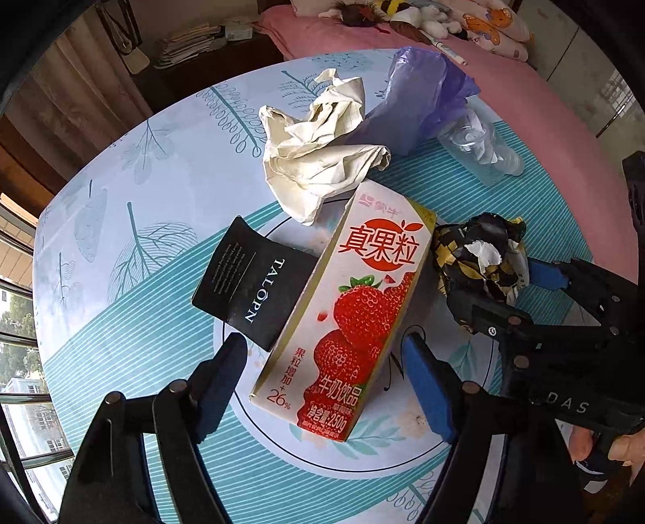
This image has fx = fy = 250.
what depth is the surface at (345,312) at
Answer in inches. I'd say 4 inches.
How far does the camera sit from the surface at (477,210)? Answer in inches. About 7 inches.
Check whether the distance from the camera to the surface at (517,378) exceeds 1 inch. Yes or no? yes
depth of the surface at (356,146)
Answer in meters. 0.13 meters or so.
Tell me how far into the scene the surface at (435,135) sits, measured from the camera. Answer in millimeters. It's roughly 152 millimeters from the lens.
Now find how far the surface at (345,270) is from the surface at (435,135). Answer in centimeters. roughly 13 centimeters
